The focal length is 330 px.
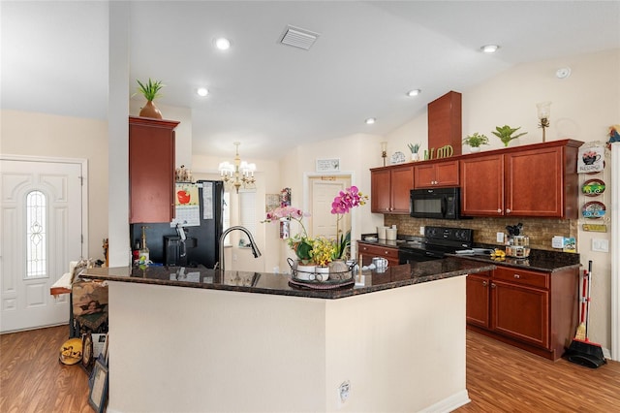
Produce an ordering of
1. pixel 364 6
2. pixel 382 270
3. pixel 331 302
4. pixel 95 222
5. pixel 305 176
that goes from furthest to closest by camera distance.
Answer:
pixel 305 176 → pixel 95 222 → pixel 364 6 → pixel 382 270 → pixel 331 302

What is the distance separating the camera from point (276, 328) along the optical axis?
6.00 ft

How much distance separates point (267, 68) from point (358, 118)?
1.86 meters

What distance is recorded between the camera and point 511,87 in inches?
151

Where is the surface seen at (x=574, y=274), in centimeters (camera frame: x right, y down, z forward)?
(260, 67, 325)

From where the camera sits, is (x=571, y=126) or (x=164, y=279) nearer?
(x=164, y=279)

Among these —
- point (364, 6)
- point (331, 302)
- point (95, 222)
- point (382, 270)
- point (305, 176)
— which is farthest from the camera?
point (305, 176)

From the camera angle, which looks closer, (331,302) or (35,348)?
(331,302)

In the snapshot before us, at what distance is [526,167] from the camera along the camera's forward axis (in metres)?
3.40

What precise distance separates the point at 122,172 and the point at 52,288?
170cm

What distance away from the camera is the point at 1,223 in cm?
376

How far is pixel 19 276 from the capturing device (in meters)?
3.88

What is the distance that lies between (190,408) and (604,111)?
13.8 feet

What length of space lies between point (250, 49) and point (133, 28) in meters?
0.94

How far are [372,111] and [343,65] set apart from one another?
1.32 m

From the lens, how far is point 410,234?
520 cm

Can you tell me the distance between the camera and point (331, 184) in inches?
241

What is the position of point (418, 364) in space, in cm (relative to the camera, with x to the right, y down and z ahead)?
(71, 103, 217)

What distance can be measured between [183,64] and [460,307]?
10.4 ft

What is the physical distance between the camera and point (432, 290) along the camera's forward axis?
7.33 feet

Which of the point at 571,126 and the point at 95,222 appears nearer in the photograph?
the point at 571,126

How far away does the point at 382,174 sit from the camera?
17.4 ft

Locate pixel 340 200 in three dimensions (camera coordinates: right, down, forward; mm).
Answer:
(173, -36, 1878)
